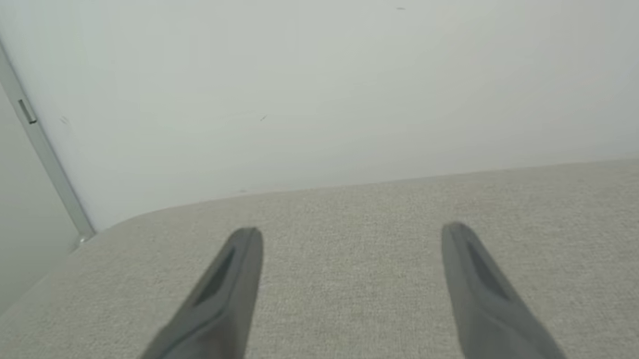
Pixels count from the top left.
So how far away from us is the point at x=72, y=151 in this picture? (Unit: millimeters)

Close to 772 millimeters.

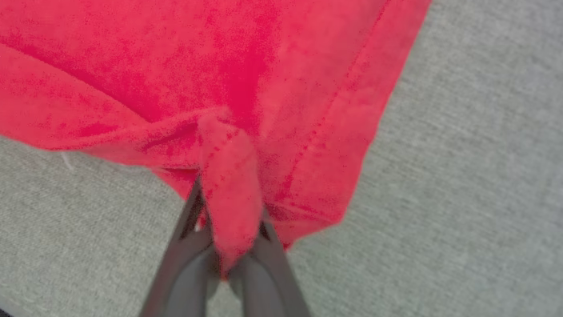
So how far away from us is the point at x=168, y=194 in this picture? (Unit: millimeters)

Close to 141 millimeters.

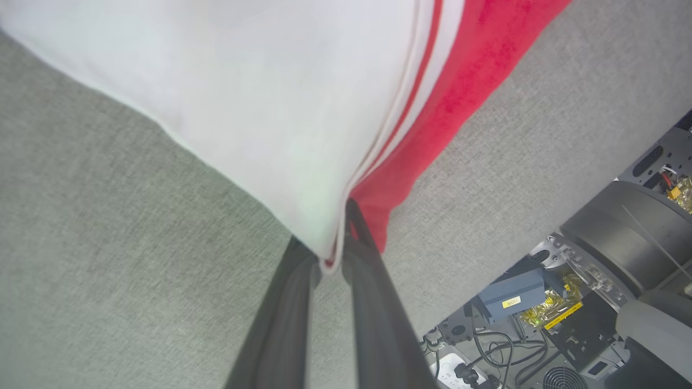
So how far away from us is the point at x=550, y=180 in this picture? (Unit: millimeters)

Close to 133 millimeters.

